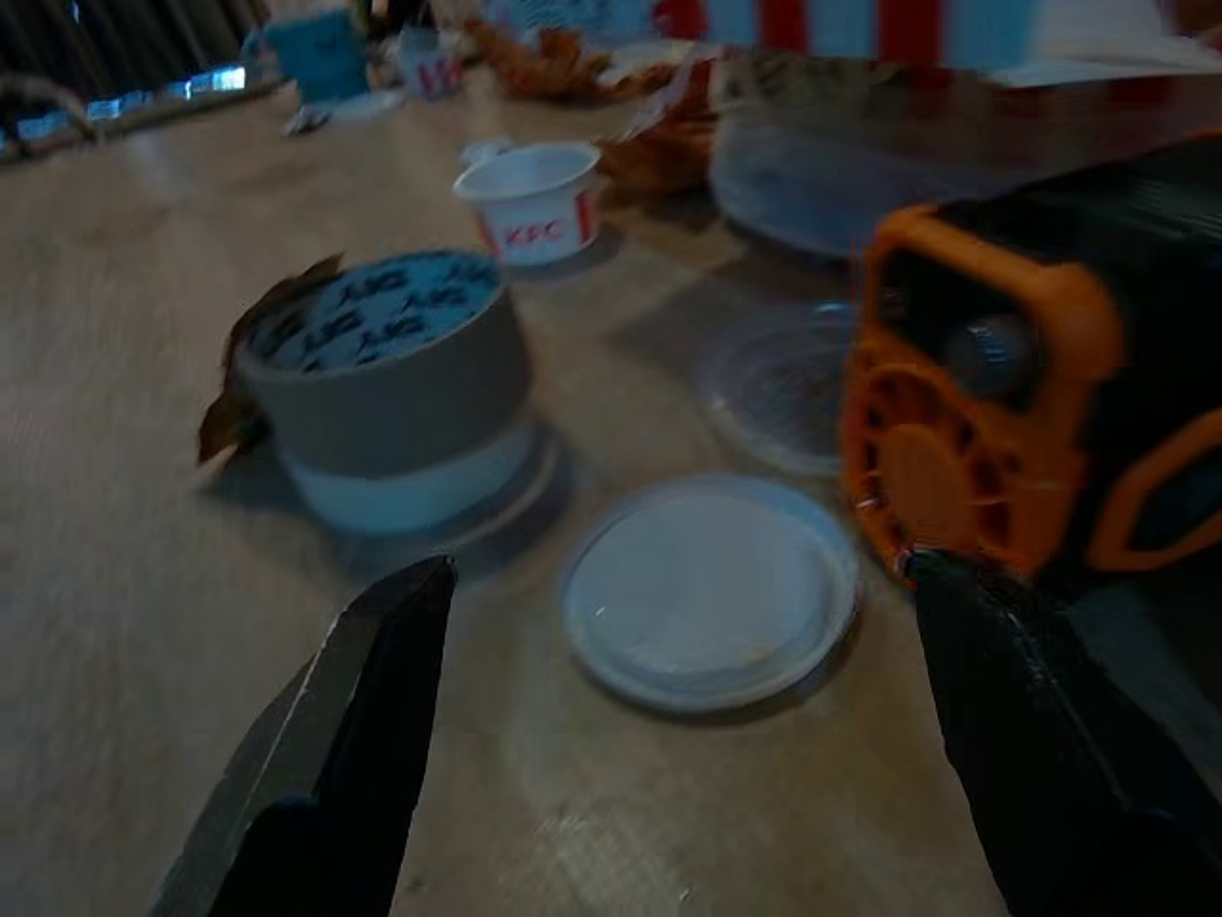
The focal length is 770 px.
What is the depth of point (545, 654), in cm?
17.6
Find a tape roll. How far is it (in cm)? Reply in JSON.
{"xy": [382, 390], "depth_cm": 19.8}
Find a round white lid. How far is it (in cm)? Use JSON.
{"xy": [709, 595], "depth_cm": 17.5}
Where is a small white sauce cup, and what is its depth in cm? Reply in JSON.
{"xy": [529, 201], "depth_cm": 35.0}
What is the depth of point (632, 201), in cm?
40.4
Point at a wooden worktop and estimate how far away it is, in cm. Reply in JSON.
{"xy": [172, 306], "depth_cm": 40.8}
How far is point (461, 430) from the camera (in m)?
0.215
